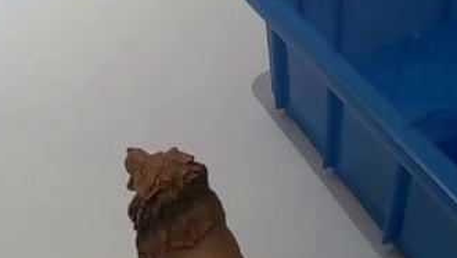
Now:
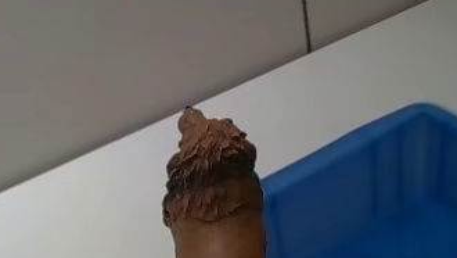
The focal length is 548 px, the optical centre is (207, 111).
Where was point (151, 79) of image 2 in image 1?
out of view
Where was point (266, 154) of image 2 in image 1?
out of view
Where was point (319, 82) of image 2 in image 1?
out of view
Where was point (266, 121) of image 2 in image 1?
out of view
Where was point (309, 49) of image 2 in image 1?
out of view
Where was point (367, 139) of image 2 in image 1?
out of view
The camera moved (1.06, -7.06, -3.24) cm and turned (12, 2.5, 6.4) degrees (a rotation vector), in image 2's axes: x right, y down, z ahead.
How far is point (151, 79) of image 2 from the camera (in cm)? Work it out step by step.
Same point in image 1: out of view, so can't triangulate
Estimated depth ≈ 51.2 cm
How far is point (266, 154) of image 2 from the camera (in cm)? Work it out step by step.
Same point in image 1: out of view, so can't triangulate
Estimated depth ≈ 45.0 cm
